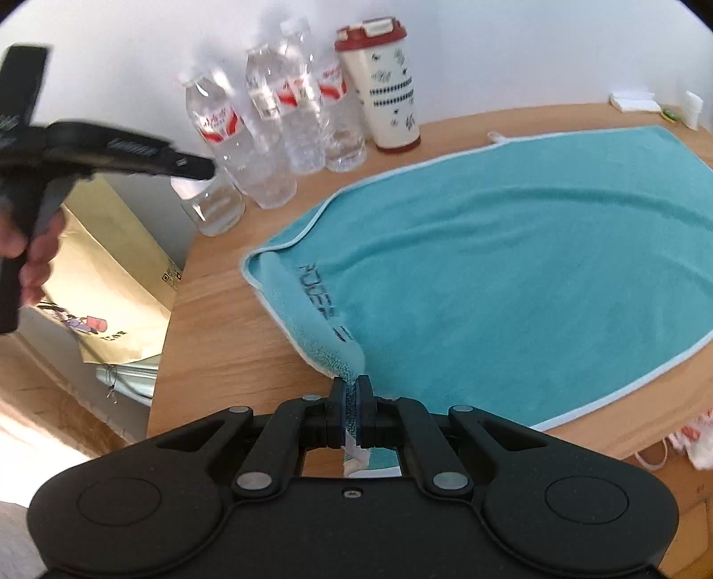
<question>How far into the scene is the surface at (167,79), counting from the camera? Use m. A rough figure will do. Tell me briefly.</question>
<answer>The surface at (167,79) appears at a camera distance of 0.32 meters.</answer>
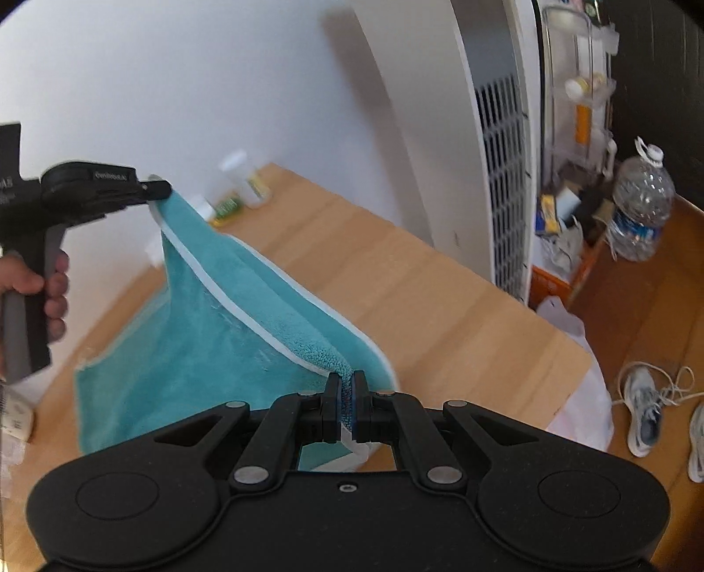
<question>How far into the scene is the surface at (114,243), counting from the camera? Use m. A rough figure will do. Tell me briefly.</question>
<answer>The surface at (114,243) appears at a camera distance of 0.39 meters.</answer>
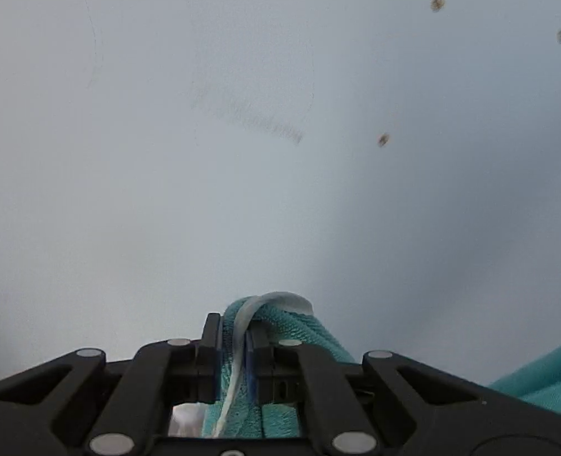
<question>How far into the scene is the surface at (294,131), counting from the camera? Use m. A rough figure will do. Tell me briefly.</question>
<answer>The surface at (294,131) appears at a camera distance of 0.44 meters.</answer>
